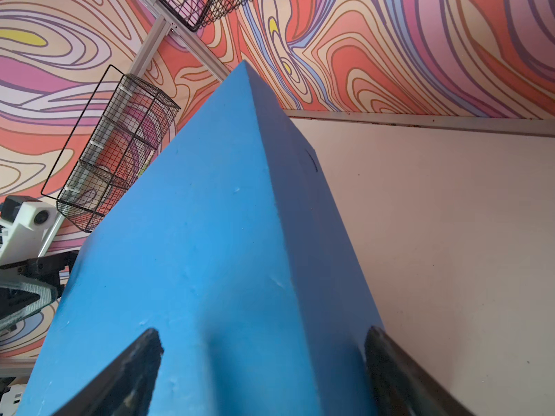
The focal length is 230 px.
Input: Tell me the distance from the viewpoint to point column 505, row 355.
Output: ~295 millimetres
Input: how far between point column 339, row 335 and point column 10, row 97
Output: ~798 millimetres
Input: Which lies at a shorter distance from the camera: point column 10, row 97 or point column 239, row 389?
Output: Point column 239, row 389
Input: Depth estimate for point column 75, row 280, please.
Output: ~276 millimetres
